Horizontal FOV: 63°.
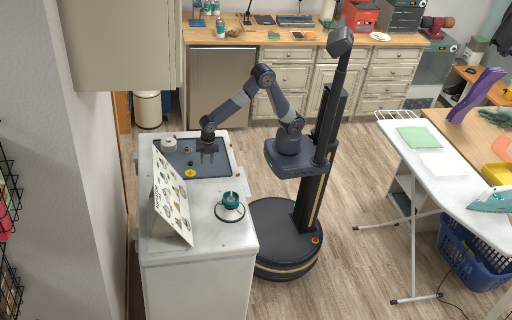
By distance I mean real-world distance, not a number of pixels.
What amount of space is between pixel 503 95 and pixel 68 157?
4.119 m

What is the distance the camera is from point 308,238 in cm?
268.8

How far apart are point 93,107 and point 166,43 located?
1.879 ft

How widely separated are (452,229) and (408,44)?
168.3 centimetres

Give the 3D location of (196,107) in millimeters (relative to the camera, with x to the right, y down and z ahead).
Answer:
(-529, -466, 3695)

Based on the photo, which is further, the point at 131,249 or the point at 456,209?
the point at 131,249

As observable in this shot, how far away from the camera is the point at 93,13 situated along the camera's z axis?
1.114 m

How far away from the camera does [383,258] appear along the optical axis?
2.952 m

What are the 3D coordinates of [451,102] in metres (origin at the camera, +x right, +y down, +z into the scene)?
(2.162, -0.636, 4.599)

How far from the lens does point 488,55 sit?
4488 mm

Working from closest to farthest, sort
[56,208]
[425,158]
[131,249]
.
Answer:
[56,208] → [425,158] → [131,249]

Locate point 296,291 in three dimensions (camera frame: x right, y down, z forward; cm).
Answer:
(26.0, 84.4, 266.9)

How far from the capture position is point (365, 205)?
3354 mm

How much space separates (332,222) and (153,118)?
1.838 meters

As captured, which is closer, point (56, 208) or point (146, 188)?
point (56, 208)

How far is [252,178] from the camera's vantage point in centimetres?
346.5

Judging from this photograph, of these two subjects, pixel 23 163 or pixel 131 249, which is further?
pixel 131 249

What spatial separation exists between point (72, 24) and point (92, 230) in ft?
2.255

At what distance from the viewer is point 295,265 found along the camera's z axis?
8.358 feet

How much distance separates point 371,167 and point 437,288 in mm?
1250

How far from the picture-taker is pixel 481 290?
277.0 centimetres

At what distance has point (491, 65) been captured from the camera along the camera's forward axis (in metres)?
4.456

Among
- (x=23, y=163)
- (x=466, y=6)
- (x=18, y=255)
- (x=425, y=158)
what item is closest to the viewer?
(x=23, y=163)
